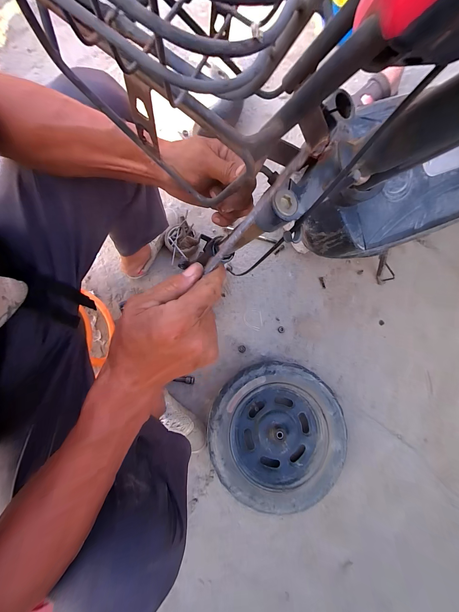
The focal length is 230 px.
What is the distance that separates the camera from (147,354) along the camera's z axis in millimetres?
186

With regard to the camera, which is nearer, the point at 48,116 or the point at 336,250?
the point at 48,116

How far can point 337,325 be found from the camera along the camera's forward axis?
29.88 inches

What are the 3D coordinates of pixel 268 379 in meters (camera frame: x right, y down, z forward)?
(0.117, 0.210, 0.643)

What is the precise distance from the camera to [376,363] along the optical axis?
0.716m

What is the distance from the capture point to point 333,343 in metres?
0.750

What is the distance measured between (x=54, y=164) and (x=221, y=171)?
23.7 centimetres

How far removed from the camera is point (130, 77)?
0.582 feet

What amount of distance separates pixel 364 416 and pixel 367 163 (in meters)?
0.742

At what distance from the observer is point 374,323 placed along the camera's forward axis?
0.745 metres

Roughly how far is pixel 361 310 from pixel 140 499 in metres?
0.770

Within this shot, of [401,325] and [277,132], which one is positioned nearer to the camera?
[277,132]

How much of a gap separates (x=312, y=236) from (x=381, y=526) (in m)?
0.816

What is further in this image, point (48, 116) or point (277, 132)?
point (48, 116)

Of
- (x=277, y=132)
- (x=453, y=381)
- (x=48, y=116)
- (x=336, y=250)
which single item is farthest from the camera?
(x=453, y=381)

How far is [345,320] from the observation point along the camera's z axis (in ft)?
2.488

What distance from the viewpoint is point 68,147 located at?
0.296 meters

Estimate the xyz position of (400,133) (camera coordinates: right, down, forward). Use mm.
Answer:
(138, -137, 180)

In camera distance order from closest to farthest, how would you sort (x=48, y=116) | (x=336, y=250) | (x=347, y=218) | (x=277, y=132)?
(x=277, y=132) → (x=48, y=116) → (x=347, y=218) → (x=336, y=250)

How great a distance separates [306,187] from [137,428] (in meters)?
0.295

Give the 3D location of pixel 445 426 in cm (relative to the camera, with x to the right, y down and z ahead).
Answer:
(66.0, 36.7, 65.7)

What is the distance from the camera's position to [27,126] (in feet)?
0.941

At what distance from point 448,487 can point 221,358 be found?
0.769 m
